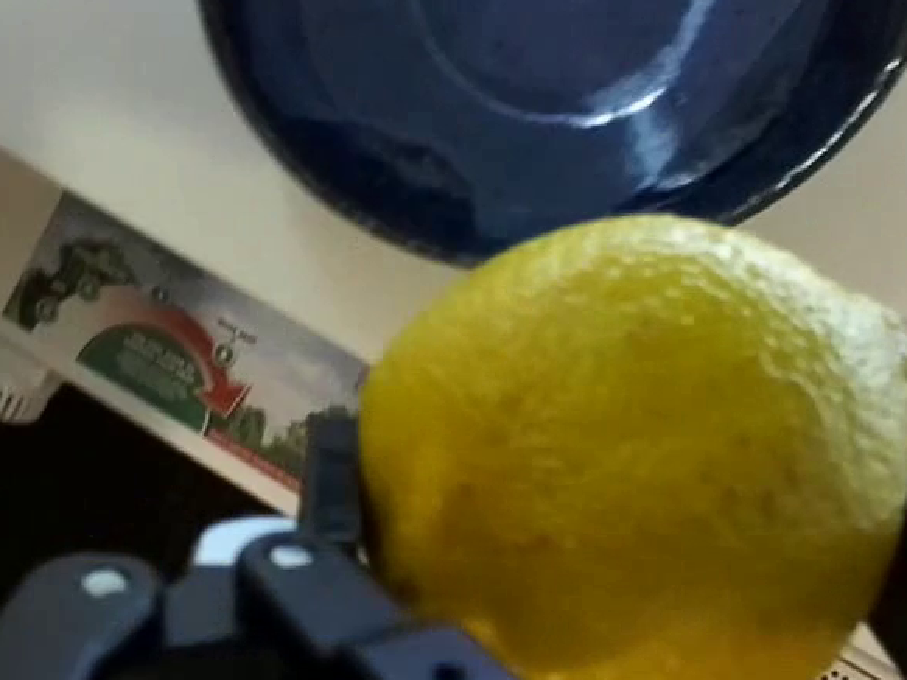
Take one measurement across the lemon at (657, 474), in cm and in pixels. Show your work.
True span ~ 6.4 cm
Edges: (401, 332), (876, 597)
Span in the image = sqrt((876 - 401)**2 + (597 - 332)**2) = 544 px
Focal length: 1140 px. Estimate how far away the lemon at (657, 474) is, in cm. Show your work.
Distance = focal length * true span / span in the image = 1140 * 6.4 / 544 = 13.4 cm
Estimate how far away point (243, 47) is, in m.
0.306
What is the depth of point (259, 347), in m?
0.542
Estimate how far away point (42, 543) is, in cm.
122.2
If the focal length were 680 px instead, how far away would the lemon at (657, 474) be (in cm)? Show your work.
Distance = focal length * true span / span in the image = 680 * 6.4 / 544 = 8.0 cm
